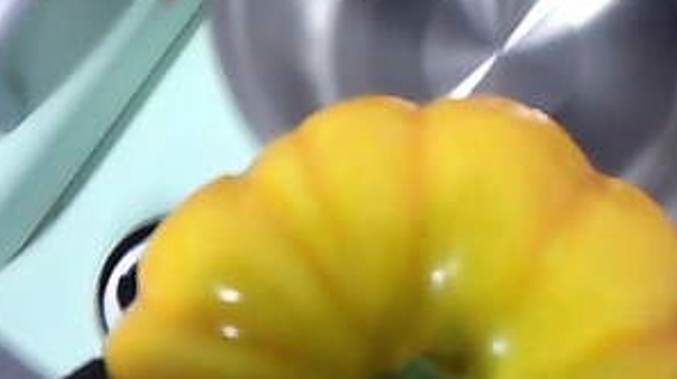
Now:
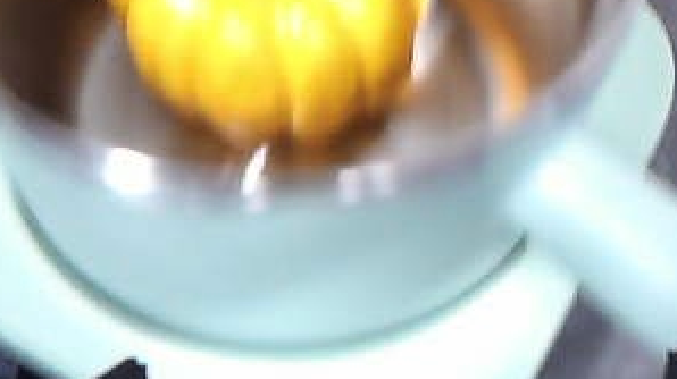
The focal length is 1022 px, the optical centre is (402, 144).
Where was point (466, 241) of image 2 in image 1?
hidden
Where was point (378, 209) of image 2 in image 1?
hidden
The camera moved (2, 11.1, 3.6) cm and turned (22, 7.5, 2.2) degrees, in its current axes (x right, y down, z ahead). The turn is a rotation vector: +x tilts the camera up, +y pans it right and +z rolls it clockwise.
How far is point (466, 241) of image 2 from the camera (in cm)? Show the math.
In image 1: hidden, so can't triangulate
Estimated depth ≈ 21.8 cm
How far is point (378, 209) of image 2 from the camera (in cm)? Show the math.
In image 1: hidden, so can't triangulate
Estimated depth ≈ 18.7 cm
